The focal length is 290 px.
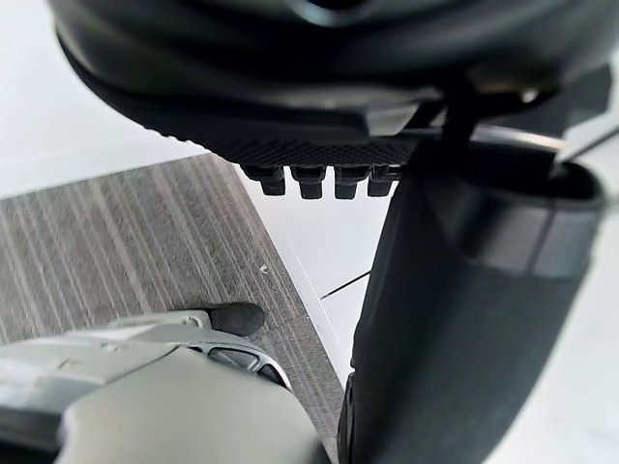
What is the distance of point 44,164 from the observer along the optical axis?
1.689 ft

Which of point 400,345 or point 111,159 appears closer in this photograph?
point 400,345

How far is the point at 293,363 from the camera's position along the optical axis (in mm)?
609

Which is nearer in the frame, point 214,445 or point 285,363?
point 214,445

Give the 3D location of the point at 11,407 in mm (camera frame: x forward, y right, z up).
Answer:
(95, -105, -55)

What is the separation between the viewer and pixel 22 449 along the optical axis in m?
0.075

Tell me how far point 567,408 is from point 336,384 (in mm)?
472

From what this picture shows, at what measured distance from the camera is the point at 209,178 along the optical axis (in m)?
0.680

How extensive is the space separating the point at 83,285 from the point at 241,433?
58.9cm

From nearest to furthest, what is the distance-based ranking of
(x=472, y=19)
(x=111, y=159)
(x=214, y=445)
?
(x=472, y=19), (x=214, y=445), (x=111, y=159)

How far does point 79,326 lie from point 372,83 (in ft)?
2.151

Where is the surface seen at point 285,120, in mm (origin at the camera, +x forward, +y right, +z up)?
(47, -6, 21)

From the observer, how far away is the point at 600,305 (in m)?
0.174

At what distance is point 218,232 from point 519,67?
657 mm

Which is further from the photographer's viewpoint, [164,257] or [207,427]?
[164,257]

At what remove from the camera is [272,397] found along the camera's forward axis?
14.3cm

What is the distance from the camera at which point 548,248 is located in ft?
0.116

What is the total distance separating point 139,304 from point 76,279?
115 mm

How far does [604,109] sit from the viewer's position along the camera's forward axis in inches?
3.26

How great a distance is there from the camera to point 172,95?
43 millimetres

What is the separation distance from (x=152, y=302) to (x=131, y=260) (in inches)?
3.67

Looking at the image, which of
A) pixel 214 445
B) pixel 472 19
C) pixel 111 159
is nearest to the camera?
pixel 472 19

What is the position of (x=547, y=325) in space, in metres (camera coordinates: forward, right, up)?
(0.040, 0.031, -0.011)
